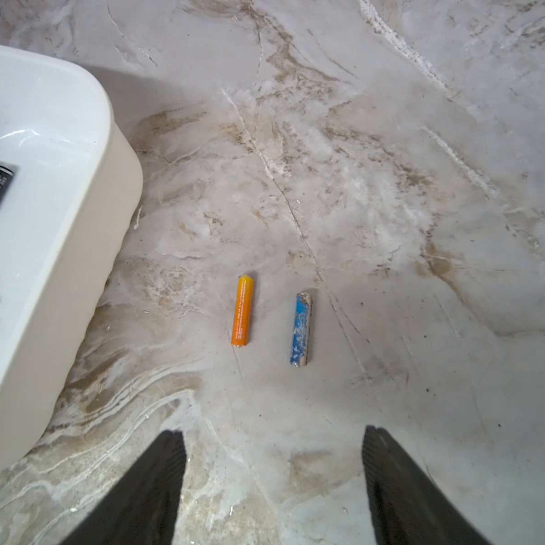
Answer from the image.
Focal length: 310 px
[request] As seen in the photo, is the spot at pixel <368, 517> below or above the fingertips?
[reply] below
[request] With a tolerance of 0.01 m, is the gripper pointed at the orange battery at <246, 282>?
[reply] no
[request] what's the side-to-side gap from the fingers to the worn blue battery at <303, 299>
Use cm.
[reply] right by 1.7 cm
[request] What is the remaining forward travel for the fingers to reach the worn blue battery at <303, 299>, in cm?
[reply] approximately 10.6 cm
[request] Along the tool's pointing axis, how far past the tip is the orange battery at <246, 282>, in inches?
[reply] approximately 4.6 in
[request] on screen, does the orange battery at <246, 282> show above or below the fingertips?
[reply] above
